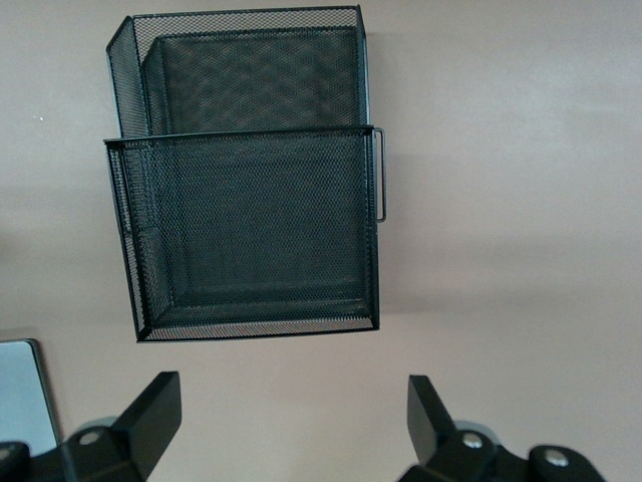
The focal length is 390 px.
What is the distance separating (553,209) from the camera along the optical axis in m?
0.52

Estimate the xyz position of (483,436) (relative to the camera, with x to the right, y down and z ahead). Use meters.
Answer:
(0.044, 0.053, 0.106)

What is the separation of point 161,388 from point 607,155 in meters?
0.59

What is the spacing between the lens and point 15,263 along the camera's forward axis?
0.53 meters

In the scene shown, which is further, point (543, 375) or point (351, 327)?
point (543, 375)

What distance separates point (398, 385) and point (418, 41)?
0.47 m

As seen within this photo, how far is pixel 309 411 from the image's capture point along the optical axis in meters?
0.58

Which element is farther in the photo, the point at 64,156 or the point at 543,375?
the point at 543,375

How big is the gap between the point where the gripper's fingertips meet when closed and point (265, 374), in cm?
42.7

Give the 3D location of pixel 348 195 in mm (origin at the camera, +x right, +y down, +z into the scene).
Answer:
(33, -62, 511)

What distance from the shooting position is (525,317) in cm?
55.1

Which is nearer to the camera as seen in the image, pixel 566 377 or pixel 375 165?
pixel 375 165

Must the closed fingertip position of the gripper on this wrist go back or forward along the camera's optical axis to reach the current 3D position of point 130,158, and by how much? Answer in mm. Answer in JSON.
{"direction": "forward", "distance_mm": 222}

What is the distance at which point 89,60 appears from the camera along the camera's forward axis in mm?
478

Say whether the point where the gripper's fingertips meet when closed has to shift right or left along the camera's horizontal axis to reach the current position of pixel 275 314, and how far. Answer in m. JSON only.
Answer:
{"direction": "left", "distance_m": 0.042}

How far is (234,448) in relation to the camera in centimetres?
58.6

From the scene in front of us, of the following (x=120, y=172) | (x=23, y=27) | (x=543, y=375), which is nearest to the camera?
(x=120, y=172)

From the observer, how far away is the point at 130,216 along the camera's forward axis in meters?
0.39

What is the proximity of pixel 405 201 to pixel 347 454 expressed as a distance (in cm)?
39.3

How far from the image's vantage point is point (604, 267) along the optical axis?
0.54 metres

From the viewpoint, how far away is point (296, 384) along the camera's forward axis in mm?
567

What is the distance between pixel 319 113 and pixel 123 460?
452mm

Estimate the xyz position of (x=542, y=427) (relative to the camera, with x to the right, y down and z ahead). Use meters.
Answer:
(0.333, 0.282, 0.586)

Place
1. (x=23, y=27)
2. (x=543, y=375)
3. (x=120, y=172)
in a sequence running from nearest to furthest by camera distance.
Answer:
(x=120, y=172) < (x=23, y=27) < (x=543, y=375)

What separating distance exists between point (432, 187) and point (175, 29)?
0.38 metres

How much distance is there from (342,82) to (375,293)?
268 mm

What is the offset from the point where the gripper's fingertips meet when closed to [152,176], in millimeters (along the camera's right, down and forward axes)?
(-179, -134, 267)
